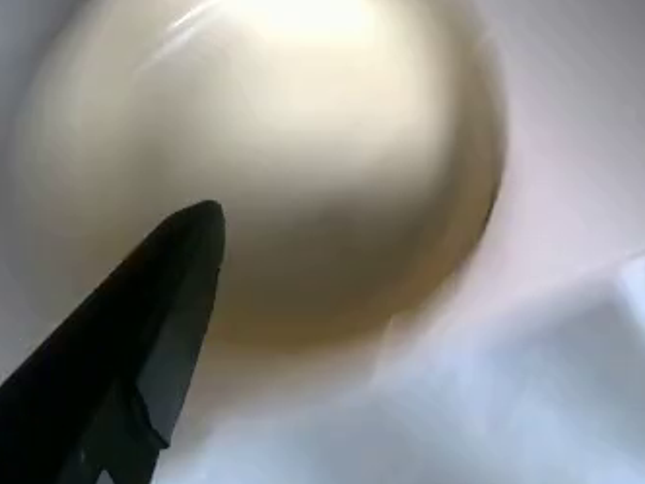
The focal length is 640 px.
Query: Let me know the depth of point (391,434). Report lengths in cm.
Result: about 61.1 cm
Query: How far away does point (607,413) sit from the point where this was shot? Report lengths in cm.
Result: about 57.4 cm
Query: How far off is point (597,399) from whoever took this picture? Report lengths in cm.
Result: about 57.8 cm
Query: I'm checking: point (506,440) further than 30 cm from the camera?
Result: yes
